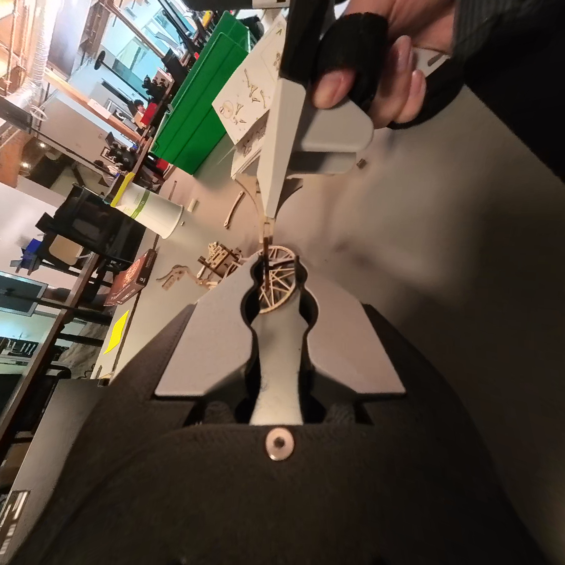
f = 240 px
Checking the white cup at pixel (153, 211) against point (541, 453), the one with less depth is point (541, 453).
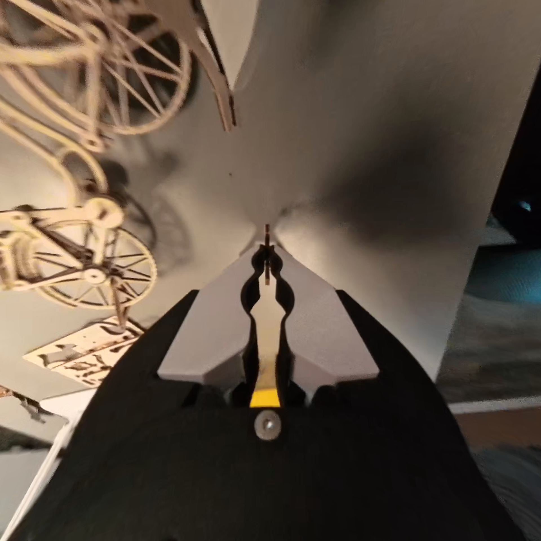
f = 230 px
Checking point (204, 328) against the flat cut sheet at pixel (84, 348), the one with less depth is point (204, 328).
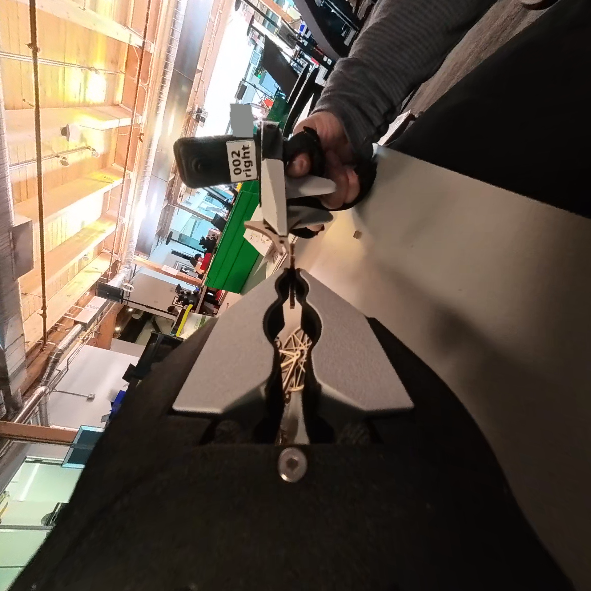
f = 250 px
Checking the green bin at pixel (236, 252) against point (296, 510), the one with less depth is point (296, 510).
